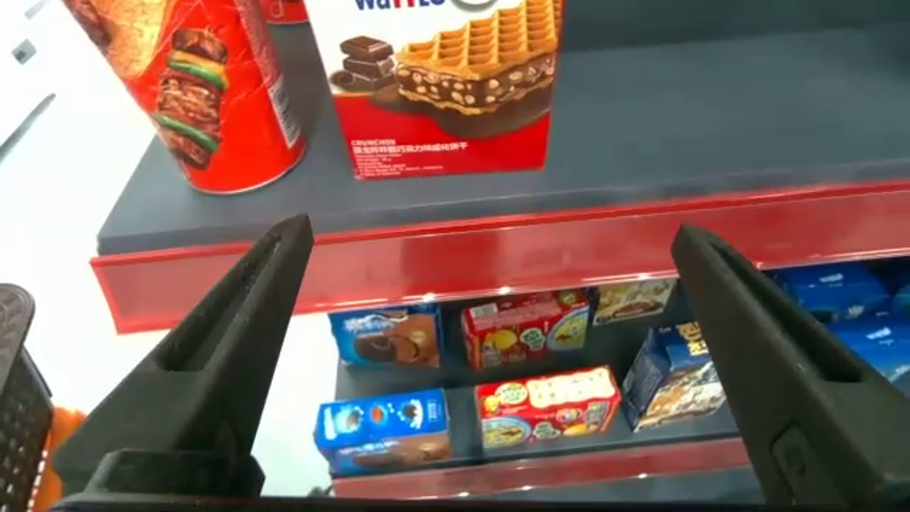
Q1. Length of the orange box seen at (545, 407) (longest side)? Answer in a sentence.
A1. Physically, the orange box seen at (545, 407) is about 14.3 centimeters in length.

Q2. Which is nearer in depth, the wafer box seen at (441, 64) or the orange box seen at (545, 407)? Answer in a sentence.
A2. Between the wafer box seen at (441, 64) and the orange box seen at (545, 407), the lens is nearest to the wafer box.

Q3. What is the distance between the red chip can seen at (188, 50) and the wafer box seen at (441, 64), measured point to point? Answer in a sentence.
A3. A string stretched from the red chip can seen at (188, 50) to the wafer box seen at (441, 64) would measure 9.9 centimeters.

